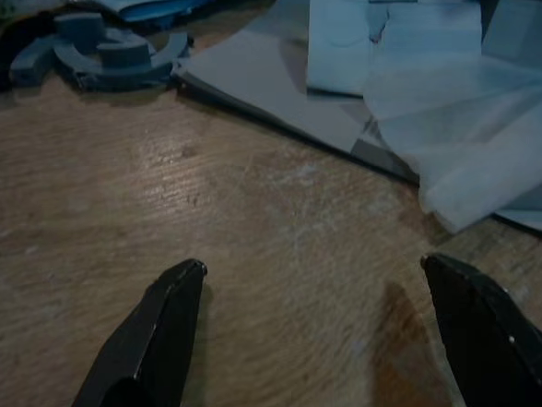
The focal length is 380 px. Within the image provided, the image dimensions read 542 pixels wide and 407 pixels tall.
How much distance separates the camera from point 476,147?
16.0cm

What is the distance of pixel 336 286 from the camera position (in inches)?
4.87

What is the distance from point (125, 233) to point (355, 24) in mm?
145

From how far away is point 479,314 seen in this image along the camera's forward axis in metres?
0.078

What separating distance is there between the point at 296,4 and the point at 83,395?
0.818ft

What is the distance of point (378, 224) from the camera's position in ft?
0.464

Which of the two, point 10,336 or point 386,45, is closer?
point 10,336

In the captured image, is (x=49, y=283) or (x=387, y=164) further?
(x=387, y=164)

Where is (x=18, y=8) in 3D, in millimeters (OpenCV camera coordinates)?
(-120, -93, 184)

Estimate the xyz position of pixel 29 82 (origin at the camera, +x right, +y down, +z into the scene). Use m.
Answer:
(-0.112, -0.056, 0.178)

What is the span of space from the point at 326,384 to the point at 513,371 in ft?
0.168

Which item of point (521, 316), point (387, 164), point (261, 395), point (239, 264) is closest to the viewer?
point (521, 316)

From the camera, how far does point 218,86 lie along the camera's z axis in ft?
0.589

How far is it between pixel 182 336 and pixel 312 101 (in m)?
0.132

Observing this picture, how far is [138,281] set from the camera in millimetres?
120

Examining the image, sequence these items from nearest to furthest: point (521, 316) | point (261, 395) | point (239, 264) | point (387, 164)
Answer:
point (521, 316)
point (261, 395)
point (239, 264)
point (387, 164)

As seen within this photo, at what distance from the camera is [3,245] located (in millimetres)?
125

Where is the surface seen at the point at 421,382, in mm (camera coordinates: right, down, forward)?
(43, 51, 106)

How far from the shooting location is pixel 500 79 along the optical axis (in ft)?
0.592

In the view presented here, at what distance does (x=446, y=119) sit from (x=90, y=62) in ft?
0.548

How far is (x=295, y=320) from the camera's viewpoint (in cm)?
11.5

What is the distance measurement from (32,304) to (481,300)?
0.121 metres
